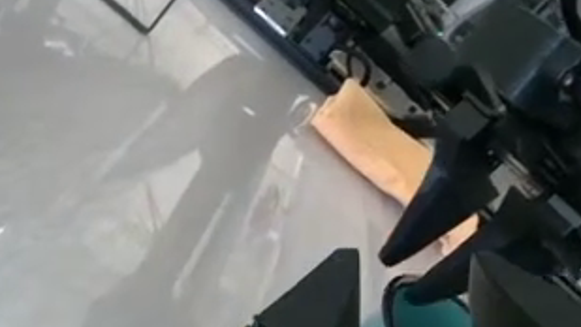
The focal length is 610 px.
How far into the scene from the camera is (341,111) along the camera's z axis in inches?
30.37

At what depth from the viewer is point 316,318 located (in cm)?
7.7

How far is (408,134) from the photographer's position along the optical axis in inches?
35.21

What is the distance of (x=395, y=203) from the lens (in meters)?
0.737

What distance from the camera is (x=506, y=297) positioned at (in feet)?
0.270

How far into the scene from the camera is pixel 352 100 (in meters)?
0.812

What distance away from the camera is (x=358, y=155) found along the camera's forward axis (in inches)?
28.86

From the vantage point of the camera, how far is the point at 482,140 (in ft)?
0.849

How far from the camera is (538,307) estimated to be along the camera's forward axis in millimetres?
78
